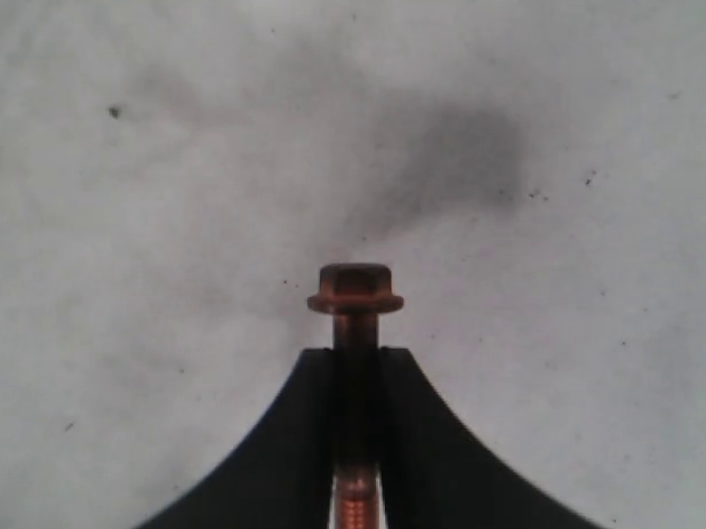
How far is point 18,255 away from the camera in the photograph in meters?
0.139

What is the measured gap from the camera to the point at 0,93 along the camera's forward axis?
129mm

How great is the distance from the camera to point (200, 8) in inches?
5.11

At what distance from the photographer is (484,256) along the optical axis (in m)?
0.156

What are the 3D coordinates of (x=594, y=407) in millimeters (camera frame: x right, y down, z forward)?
(73, 43, 175)

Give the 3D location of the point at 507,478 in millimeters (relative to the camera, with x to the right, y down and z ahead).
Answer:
(19, 27, 73)

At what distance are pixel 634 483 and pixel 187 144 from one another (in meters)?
0.170

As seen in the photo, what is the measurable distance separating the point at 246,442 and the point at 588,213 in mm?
117

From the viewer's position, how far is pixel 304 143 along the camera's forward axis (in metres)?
0.141

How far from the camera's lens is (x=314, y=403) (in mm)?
93

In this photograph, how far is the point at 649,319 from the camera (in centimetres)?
16.9

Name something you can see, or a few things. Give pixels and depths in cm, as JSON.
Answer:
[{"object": "copper bolt", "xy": [354, 297], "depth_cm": 10.6}]

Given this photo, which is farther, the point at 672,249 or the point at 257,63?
the point at 672,249

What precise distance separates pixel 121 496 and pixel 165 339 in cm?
4.8

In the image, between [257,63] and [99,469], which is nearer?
[257,63]

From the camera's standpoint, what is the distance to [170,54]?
5.18 inches

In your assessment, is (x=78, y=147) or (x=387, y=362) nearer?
(x=387, y=362)

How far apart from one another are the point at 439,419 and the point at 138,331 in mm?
92
